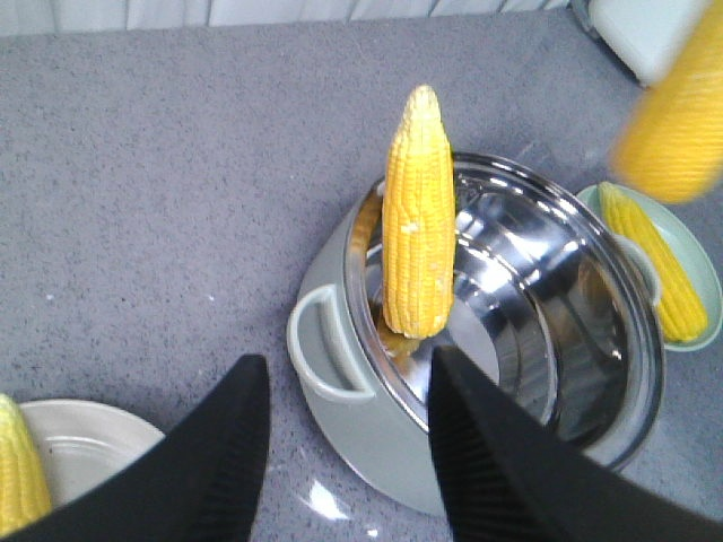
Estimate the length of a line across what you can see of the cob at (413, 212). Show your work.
Real span ≈ 4.6 cm
Edge pixels: (382, 212), (454, 212)
Span in pixels = 454 − 382 = 72 px
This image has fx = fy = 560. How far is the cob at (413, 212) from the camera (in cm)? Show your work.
Depth = focal length × real span ÷ span in pixels = 560 × 4.6 ÷ 72 = 35.8 cm
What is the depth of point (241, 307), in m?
0.453
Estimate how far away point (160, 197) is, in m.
0.479
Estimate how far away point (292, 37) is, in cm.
63.6
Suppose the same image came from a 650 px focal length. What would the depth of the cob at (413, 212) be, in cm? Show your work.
Depth = focal length × real span ÷ span in pixels = 650 × 4.6 ÷ 72 = 41.5 cm
